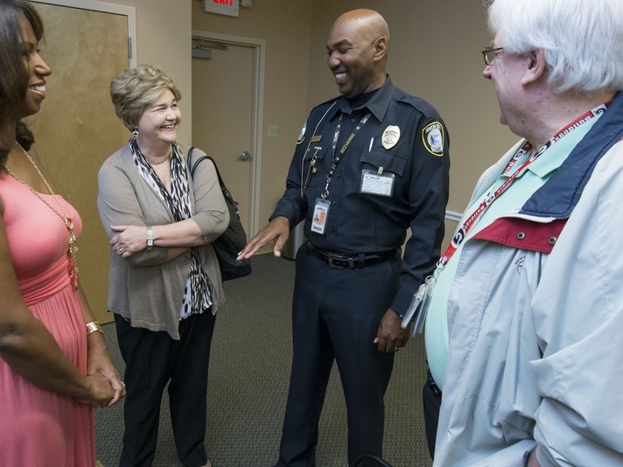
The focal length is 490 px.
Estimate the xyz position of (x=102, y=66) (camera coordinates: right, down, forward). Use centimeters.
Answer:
(-130, -103, 303)

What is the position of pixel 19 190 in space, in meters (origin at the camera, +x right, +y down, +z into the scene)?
(-0.61, -0.09, 1.01)

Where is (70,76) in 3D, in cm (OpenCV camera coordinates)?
(-144, -94, 293)

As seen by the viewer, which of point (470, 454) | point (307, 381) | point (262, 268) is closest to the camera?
point (470, 454)

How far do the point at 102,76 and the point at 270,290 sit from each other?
6.82 ft

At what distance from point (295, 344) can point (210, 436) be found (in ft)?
2.34

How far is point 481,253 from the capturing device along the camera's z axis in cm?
94

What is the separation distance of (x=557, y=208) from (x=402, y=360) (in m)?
2.44

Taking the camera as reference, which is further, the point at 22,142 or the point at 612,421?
the point at 22,142

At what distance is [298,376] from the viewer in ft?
6.39

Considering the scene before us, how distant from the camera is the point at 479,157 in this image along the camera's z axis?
3669 mm

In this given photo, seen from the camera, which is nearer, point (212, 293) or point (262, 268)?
point (212, 293)

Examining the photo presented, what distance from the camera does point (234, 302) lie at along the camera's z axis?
3.88 m

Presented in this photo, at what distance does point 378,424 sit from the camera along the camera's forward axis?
186cm

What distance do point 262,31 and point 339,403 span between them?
11.7ft

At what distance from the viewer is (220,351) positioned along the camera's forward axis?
309 cm

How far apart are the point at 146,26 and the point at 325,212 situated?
2.19 metres

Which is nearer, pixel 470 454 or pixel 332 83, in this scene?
pixel 470 454

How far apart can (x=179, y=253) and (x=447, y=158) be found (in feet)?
3.25

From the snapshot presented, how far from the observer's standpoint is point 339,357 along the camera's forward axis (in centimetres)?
183

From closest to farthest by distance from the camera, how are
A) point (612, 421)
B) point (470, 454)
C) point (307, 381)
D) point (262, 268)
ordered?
1. point (612, 421)
2. point (470, 454)
3. point (307, 381)
4. point (262, 268)

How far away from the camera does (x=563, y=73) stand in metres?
0.86

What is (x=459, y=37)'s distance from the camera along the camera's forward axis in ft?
12.0
